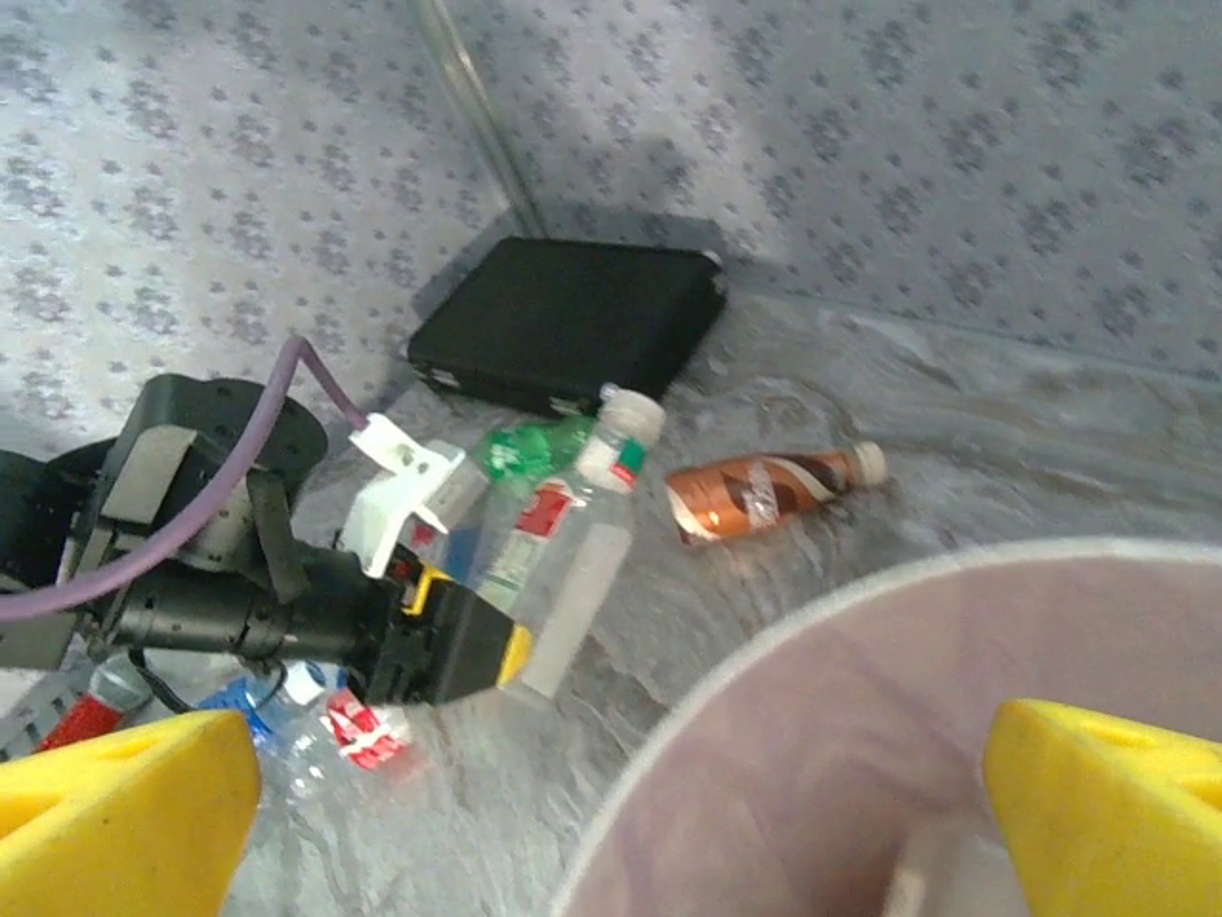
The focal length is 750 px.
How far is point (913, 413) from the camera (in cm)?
60.6
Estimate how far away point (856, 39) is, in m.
0.538
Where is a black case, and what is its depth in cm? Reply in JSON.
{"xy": [548, 323], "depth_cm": 74.4}
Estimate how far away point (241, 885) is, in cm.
53.9
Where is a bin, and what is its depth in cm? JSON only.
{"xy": [875, 669], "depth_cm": 23.2}
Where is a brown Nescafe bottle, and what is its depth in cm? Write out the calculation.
Location: (732, 497)
Endpoints: (672, 512), (885, 460)
Size in the image = √((885 − 672)² + (512 − 460)²) = 219 px
Real size ≈ 16.5 cm
Distance from the camera = focal length × real size / size in the image = 750 × 16.5 / 219 = 56.5 cm
